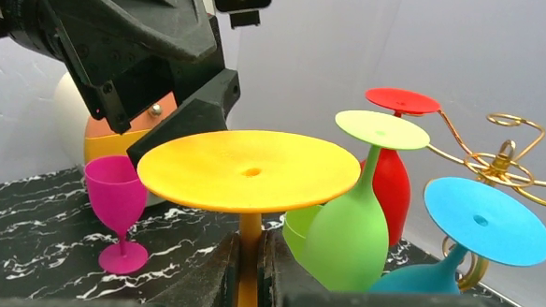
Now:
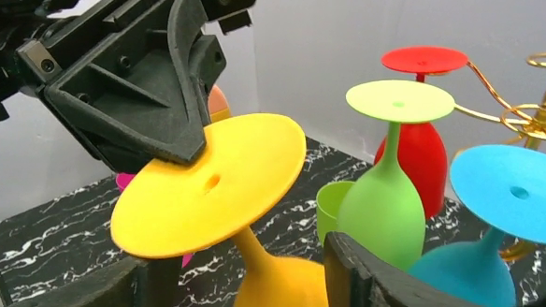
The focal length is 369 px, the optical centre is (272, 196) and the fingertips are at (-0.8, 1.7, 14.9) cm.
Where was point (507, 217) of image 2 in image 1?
[470, 238]
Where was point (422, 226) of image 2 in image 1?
[385, 248]
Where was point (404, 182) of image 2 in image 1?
[375, 206]
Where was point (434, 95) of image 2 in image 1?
[412, 129]
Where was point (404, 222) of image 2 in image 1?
[370, 242]
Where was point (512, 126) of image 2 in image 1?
[473, 169]
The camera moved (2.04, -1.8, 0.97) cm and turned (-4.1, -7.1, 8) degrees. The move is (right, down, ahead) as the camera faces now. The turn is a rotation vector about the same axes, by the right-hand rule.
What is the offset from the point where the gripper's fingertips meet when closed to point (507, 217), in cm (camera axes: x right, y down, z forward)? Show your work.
Match in image 1: (470, 238)
Lens distortion: small
With the camera's turn undone = (470, 238) rotated by (4.1, 7.1, -8) degrees = (535, 180)
Disparity in y = 180 - 217 = -37 px
Pixels from centre = 180 - 196 = -16 px
Depth = (focal length * move down - pixels from centre * move ahead) / disparity = (369 * (-1.8) - (-16) * 0.97) / (-37) = (-664.2 - (-15.52)) / (-37) = -648.68 / (-37) = 17.5 cm
Right of the camera: about 11.3 cm
Down from the camera: about 1.0 cm
From the fingertips = (right, down, depth) - fingertips = (11.3, 1.0, 17.5) - (-0.8, 1.7, 14.9) = (12.1, -0.7, 2.6) cm
Between the fingers? no
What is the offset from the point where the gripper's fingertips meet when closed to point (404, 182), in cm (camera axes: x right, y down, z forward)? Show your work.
Match in image 1: (375, 206)
Lens distortion: small
With the camera's turn undone = (375, 206) rotated by (4.1, 7.1, -8) degrees = (425, 161)
Disparity in x = 425 - 404 = 21 px
Pixels from centre = 425 - 272 = 153 px
Depth = (focal length * move right - pixels from centre * move ahead) / disparity = (369 * 2.04 - 153 * 0.97) / 21 = (752.76 - 148.41) / 21 = 604.35 / 21 = 28.8 cm
Right of the camera = (x - centre x) * depth / focal length = (404 - 272) * 28.8 / 369 = 10.3 cm
Down from the camera = (y - centre y) * depth / focal length = (182 - 196) * 28.8 / 369 = -1.1 cm
From the fingertips = (right, down, depth) - fingertips = (10.3, -1.1, 28.8) - (-0.8, 1.7, 14.9) = (11.1, -2.8, 13.9) cm
Between the fingers? no
